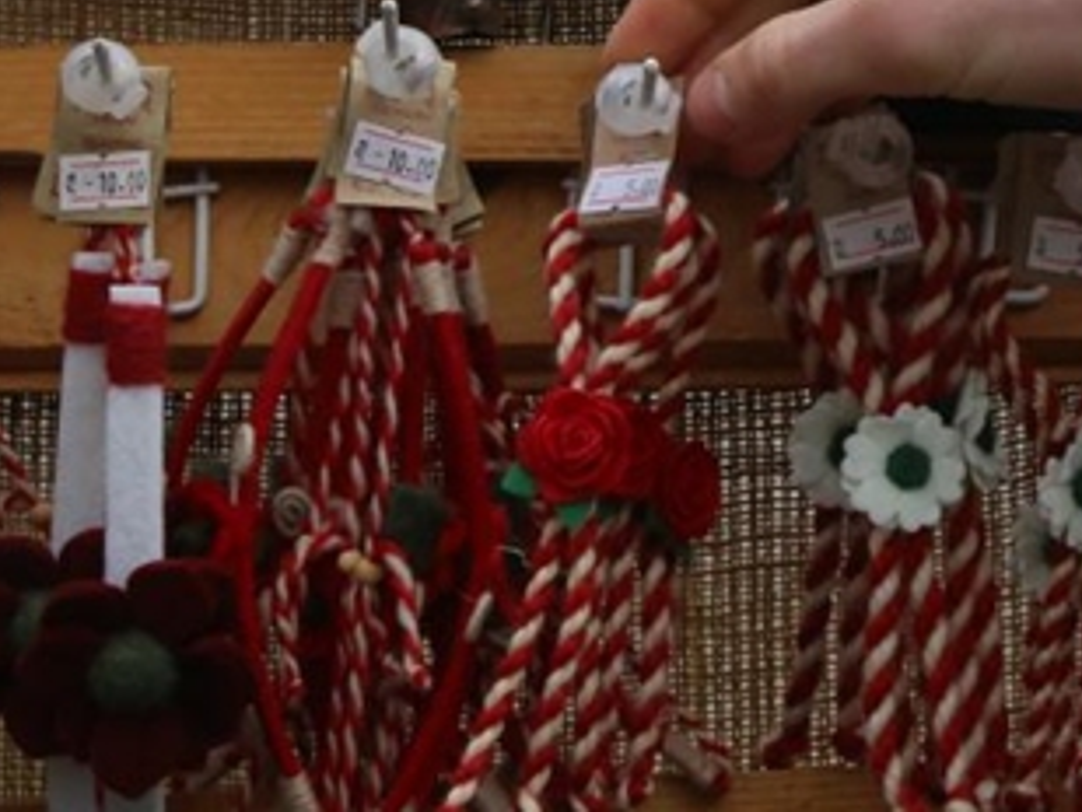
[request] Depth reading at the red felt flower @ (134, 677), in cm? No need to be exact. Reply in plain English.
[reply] The distance from the camera to the red felt flower @ (134, 677) is 106 cm.
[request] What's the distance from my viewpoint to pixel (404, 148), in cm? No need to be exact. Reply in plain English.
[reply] The estimated depth of pixel (404, 148) from the camera is 113 cm.
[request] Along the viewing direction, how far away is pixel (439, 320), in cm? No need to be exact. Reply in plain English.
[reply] The camera sees pixel (439, 320) at a depth of 113 cm.
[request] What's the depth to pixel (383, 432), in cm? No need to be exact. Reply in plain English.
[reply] The camera sees pixel (383, 432) at a depth of 114 cm.
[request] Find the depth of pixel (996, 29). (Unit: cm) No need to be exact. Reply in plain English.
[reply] Pixel (996, 29) sits 107 cm from the camera.
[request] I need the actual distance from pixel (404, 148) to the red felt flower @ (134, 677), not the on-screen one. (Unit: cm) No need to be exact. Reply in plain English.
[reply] Pixel (404, 148) and the red felt flower @ (134, 677) are 14 cm apart.
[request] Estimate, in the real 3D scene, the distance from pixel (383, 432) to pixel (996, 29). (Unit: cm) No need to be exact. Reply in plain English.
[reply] Pixel (383, 432) and pixel (996, 29) sit about 20 cm from each other.
